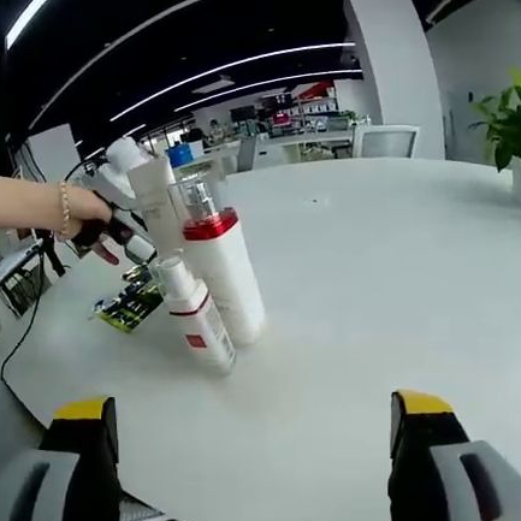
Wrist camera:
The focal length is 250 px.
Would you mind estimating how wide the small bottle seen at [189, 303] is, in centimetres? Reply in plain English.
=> The span of the small bottle seen at [189, 303] from edge to edge is 3.1 centimetres.
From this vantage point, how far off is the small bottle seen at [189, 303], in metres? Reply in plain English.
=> The range from the camera to the small bottle seen at [189, 303] is 0.174 metres.
